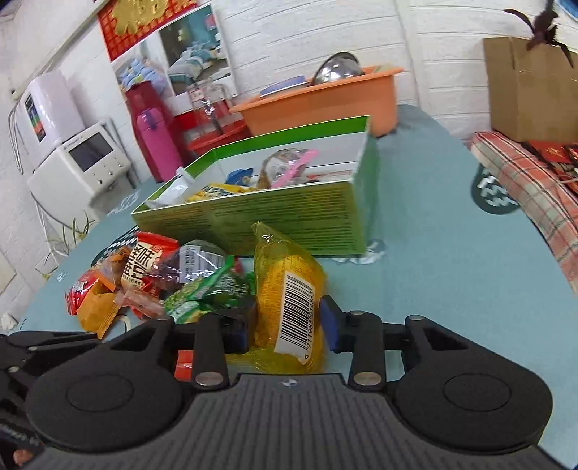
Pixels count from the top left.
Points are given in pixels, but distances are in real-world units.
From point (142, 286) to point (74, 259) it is 0.425m.
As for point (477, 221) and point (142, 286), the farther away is point (142, 286).
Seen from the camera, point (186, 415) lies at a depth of 0.043m.
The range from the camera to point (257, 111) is 0.431m.
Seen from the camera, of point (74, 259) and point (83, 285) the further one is point (74, 259).
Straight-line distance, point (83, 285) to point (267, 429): 0.383m.
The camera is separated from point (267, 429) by 0.042m.
